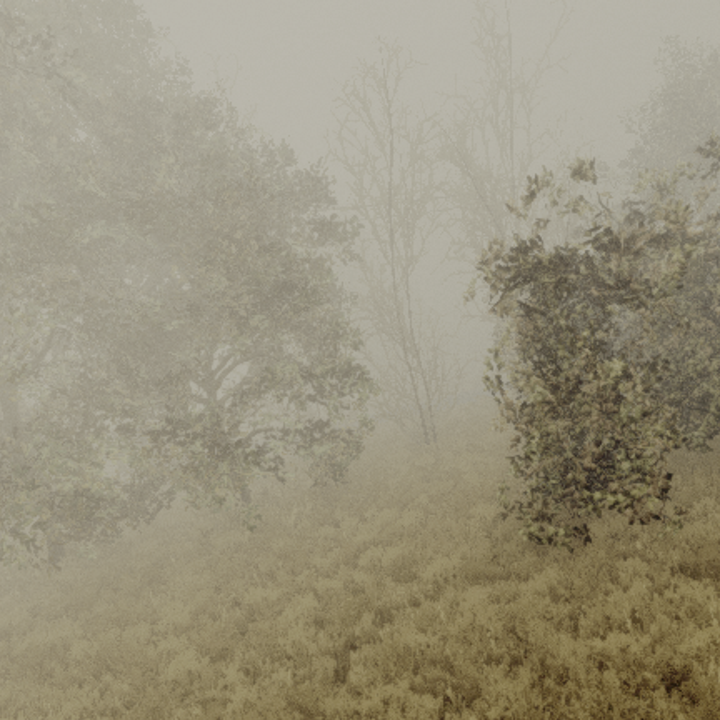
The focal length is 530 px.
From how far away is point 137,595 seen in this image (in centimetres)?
1155

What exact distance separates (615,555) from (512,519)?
1899mm

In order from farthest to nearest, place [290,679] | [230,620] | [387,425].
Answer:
[387,425], [230,620], [290,679]

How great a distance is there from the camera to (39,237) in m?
11.9

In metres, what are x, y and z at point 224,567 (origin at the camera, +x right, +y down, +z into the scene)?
(-2.68, 4.25, 11.25)

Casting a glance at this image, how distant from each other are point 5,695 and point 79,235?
28.6 feet

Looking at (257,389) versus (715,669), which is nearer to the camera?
(715,669)

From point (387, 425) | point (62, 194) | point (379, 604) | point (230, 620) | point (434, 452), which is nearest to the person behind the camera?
point (379, 604)

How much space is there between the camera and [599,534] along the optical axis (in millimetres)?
8232

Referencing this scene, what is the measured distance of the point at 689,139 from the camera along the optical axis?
60.9ft

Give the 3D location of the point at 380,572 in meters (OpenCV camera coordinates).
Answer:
(0.42, 3.71, 9.25)

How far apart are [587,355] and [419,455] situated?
11.0 metres

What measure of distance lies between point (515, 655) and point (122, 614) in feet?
23.7

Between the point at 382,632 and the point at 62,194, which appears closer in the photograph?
the point at 382,632

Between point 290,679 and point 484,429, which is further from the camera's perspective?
point 484,429

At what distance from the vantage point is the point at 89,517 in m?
12.8

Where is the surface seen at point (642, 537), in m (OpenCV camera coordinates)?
(4.43, 2.78, 7.79)

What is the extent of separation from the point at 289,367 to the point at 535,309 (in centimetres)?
748

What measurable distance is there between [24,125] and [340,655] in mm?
12386

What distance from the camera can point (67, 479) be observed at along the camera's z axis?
12.1 metres

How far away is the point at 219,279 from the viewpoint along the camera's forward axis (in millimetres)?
13268

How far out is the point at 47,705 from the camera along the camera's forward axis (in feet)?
24.3

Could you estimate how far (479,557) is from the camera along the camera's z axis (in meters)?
8.36
